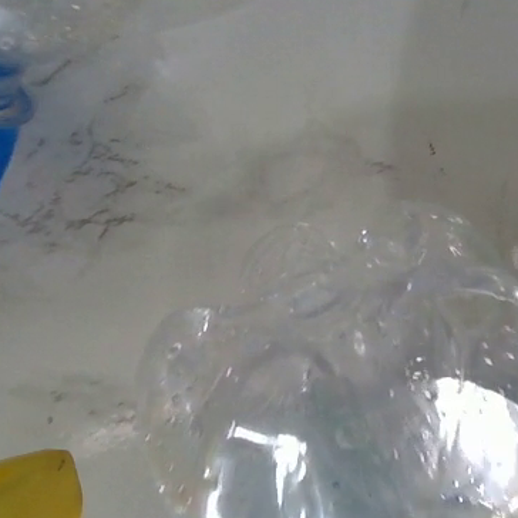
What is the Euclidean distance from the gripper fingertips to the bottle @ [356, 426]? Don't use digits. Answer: One centimetre
